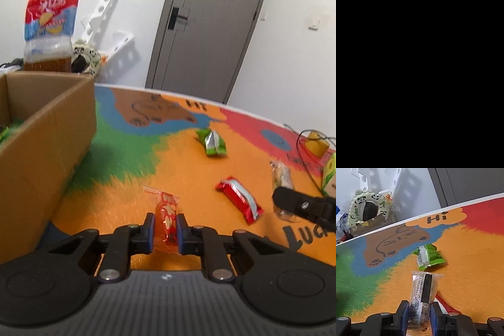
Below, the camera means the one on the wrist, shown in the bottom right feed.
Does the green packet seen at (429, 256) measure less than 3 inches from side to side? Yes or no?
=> yes
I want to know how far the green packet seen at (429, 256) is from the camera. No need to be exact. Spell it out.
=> twelve inches
